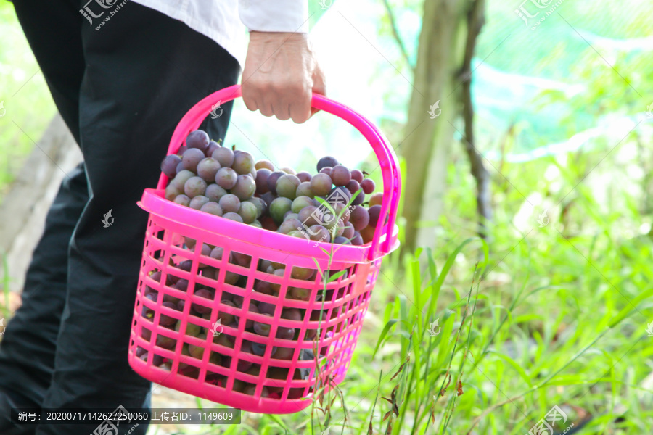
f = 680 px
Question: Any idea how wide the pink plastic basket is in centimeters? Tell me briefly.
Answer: Maybe 27.7 cm.

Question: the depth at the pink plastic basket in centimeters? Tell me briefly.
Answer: Approximately 66.4 cm.

